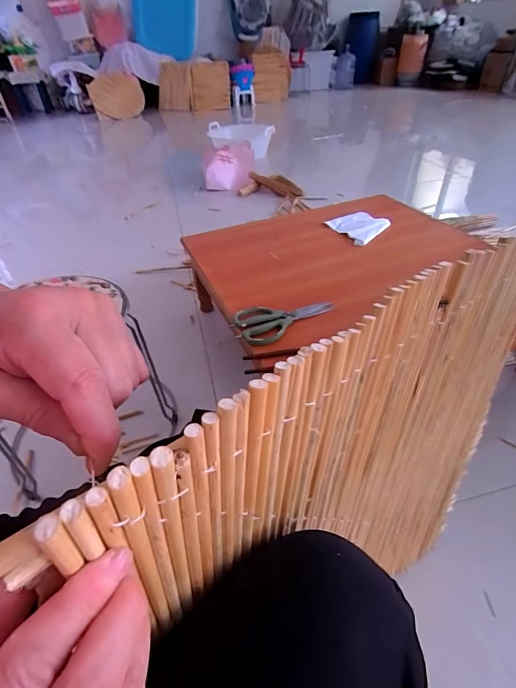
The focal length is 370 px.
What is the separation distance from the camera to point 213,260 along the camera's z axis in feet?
3.003

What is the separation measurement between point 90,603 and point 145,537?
0.029 meters

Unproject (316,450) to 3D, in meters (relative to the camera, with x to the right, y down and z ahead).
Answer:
(0.035, 0.064, 0.220)

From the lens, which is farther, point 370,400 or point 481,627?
point 481,627

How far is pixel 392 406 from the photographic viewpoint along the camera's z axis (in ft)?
0.890

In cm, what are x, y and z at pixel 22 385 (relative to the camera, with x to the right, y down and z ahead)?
(-10.4, 1.8, 16.2)

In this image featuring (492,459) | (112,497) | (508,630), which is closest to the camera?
(112,497)

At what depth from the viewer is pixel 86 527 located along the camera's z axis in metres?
0.119

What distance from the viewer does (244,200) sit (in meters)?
1.963

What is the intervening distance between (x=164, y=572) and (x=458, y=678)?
0.560 meters

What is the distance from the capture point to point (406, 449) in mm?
347

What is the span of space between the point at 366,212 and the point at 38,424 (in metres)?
1.040

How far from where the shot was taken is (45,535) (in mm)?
108

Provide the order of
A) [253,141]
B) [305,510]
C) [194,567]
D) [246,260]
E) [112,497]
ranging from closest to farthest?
[112,497] → [194,567] → [305,510] → [246,260] → [253,141]

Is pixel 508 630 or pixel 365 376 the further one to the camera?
pixel 508 630

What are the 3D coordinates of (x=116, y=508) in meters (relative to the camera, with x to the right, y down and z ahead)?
(-0.048, 0.056, 0.124)

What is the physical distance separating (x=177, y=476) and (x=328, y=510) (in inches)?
7.43

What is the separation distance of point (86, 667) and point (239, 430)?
0.275ft

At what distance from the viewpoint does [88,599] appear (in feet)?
0.397

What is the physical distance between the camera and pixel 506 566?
0.580 m

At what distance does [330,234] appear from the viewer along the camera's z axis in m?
0.993

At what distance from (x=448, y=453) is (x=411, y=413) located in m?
0.180
